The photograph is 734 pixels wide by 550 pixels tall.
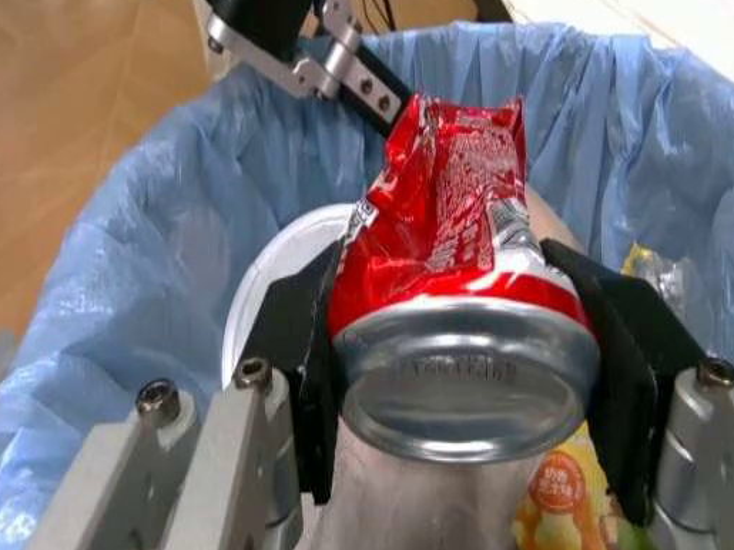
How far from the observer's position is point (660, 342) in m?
0.085

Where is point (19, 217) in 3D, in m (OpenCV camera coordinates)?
(-0.912, -0.114, 1.271)

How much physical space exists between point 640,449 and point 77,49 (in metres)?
2.005

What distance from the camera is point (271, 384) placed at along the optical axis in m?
0.084

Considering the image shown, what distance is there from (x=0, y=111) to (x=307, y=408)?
6.075 feet

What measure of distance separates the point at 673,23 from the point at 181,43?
1682 millimetres

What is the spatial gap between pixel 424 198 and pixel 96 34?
1.988m

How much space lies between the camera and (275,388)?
0.277 feet

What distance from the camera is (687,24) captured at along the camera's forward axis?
32.7cm

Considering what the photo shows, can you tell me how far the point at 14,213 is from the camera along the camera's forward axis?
4.197 ft

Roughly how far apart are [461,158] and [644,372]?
62 millimetres

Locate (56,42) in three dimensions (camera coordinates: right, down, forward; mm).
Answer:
(-1098, -621, 1701)

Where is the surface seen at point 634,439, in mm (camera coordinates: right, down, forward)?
(52, 24, 85)

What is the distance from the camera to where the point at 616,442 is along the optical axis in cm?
9.2

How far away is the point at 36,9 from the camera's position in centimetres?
181.6

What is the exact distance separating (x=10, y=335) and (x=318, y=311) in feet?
4.109

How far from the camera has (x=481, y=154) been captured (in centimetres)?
12.4

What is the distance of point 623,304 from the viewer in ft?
0.312
